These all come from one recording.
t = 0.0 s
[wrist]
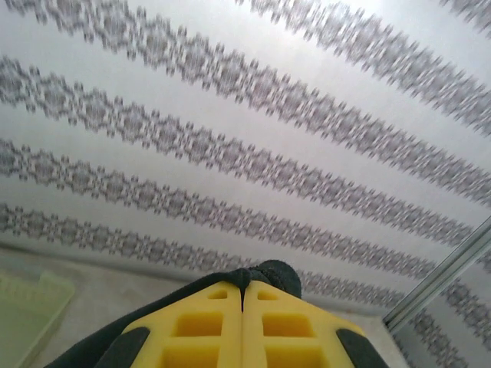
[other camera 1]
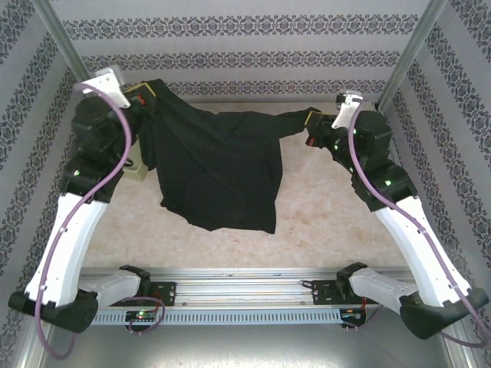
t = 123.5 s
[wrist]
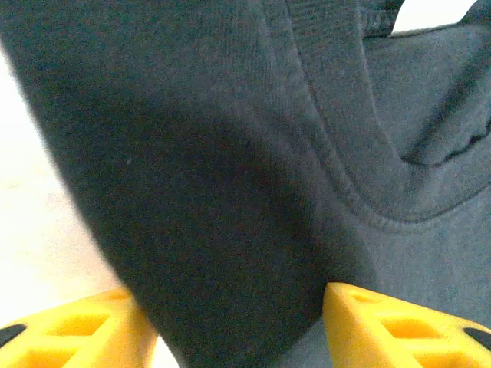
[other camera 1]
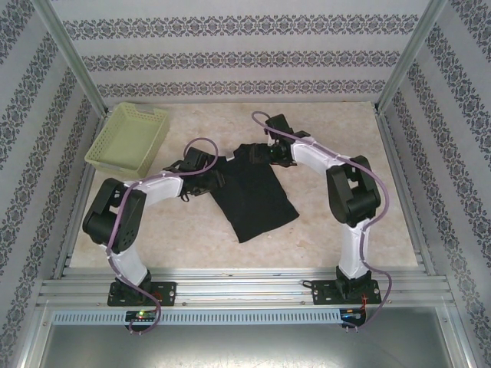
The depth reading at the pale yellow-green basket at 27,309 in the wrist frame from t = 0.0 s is 20 inches.
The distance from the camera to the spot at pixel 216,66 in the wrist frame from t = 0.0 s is 19 inches.
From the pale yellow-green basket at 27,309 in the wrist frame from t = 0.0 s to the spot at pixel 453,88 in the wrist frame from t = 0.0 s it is 34 inches.
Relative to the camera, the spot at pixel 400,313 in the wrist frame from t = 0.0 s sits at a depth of 36 inches.
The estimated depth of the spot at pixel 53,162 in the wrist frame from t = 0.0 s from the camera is 20 inches.
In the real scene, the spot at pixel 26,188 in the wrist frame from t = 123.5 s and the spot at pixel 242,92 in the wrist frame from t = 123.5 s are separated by 3 inches, point to point.
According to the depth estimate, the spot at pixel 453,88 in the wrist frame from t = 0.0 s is 22 inches from the camera.
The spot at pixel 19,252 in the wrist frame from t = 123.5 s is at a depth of 3 inches.
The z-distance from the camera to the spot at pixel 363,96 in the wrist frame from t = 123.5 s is 4 inches.
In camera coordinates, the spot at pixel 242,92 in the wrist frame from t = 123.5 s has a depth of 3 inches.
